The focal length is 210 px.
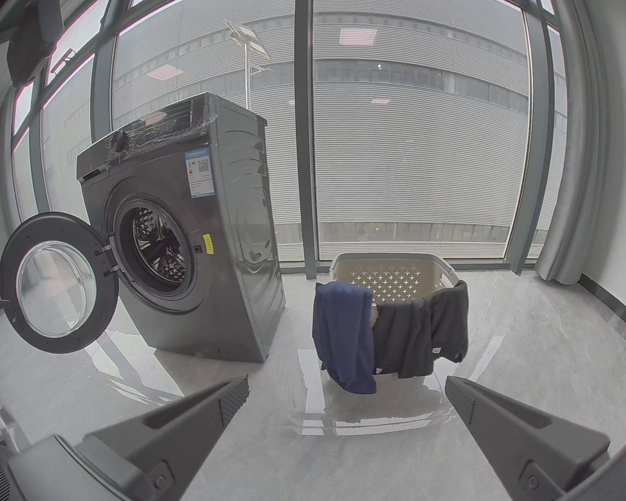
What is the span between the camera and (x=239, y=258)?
58.1 centimetres

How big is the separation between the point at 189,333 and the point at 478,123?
1815 millimetres

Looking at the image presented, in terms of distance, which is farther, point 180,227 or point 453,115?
point 453,115

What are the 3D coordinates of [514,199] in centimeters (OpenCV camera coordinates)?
(138.0, -40.2, 108.0)

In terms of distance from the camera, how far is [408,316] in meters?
0.487

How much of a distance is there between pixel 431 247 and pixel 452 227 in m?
0.198

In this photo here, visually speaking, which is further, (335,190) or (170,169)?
(335,190)

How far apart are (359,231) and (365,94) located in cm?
79.7

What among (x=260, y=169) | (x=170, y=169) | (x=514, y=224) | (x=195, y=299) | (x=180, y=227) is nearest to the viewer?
(x=170, y=169)

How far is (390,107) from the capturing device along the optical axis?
101.2cm

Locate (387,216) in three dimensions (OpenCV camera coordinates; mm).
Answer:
(452, -218, 1250)

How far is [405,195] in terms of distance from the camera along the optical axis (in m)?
1.190

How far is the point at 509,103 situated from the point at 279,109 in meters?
1.416

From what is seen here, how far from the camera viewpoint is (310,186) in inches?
42.11

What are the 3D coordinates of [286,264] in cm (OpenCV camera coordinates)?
(-17.2, 9.1, 137.6)

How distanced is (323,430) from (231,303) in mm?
454

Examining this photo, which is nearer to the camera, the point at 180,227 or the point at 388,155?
the point at 180,227

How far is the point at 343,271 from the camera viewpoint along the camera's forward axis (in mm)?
738

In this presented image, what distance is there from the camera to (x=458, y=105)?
93.8 centimetres

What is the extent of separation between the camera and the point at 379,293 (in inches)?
30.24

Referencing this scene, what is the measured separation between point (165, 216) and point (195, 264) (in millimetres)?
153

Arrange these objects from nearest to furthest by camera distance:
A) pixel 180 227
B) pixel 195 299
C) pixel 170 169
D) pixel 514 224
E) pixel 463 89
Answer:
pixel 170 169 → pixel 180 227 → pixel 195 299 → pixel 463 89 → pixel 514 224

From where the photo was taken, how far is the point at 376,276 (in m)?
0.746
